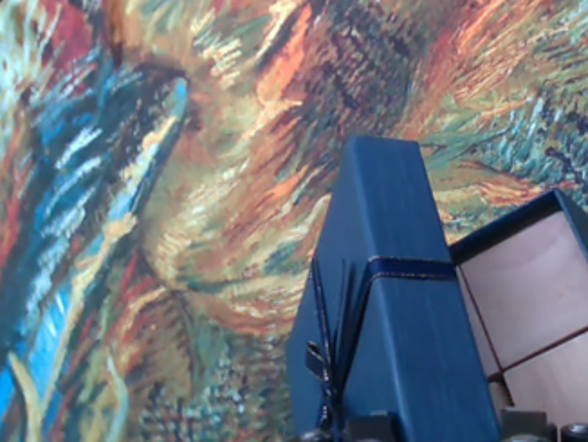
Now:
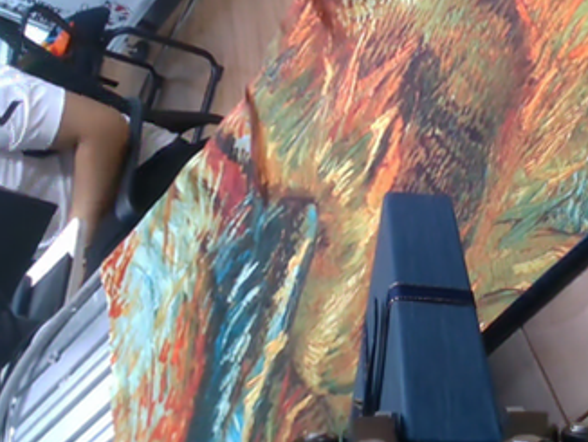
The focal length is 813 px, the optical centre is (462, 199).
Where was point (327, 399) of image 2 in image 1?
[185, 295]
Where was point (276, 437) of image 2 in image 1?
[113, 327]
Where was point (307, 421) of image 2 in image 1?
[156, 315]
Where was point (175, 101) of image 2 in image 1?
out of view
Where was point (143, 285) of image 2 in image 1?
out of view
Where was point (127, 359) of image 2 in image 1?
out of view
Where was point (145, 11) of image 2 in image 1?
out of view
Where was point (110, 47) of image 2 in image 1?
out of view
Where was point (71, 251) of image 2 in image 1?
out of view
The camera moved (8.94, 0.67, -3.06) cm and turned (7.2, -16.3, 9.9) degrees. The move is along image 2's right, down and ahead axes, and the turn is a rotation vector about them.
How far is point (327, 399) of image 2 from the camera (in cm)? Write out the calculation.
Same point in image 1: (185, 295)
Lens distortion: small
Without the rotation = (185, 295) rotated by (-7.2, 16.3, -9.9) degrees = (450, 419)
Shift in x = 450 - 327 = 123 px
Pixels from centre = 450 - 462 = -12 px
Depth = (focal length * move right - pixels from centre * move ahead) / shift = (813 * 8.94 - (-12) * (-3.06)) / 123 = (7268.22 - 36.72) / 123 = 7231.5 / 123 = 58.8 cm
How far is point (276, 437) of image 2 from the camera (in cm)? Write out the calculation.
Same point in image 1: (113, 327)
Lens distortion: small
Without the rotation = (113, 327) rotated by (-7.2, 16.3, -9.9) degrees = (390, 458)
Shift in x = 390 - 276 = 114 px
Pixels from centre = 390 - 462 = -72 px
Depth = (focal length * move right - pixels from centre * move ahead) / shift = (813 * 8.94 - (-72) * (-3.06)) / 114 = (7268.22 - 220.32) / 114 = 7047.9 / 114 = 61.8 cm
